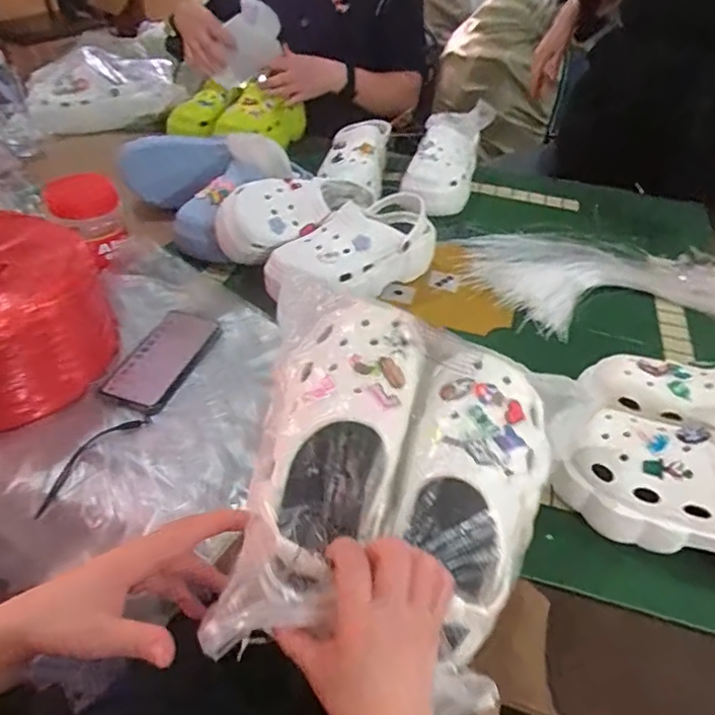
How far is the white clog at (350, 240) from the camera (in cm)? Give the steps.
Opposite edges: (263, 268), (436, 235)
Physical size across the view ≈ 24.7 cm
Size in the image = sqrt((436 - 263)^2 + (268 - 235)^2) = 176 px
Focal length ≈ 570 px
Depth = focal length * physical size / size in the image = 570 * 24.7 / 176 = 80.0 cm
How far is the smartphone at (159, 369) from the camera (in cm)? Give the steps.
Opposite edges: (202, 316), (124, 405)
Physical size across the view ≈ 14.5 cm
Size in the image = sqrt((202 - 124)^2 + (405 - 316)^2) = 118 px
Depth = focal length * physical size / size in the image = 570 * 14.5 / 118 = 70.0 cm
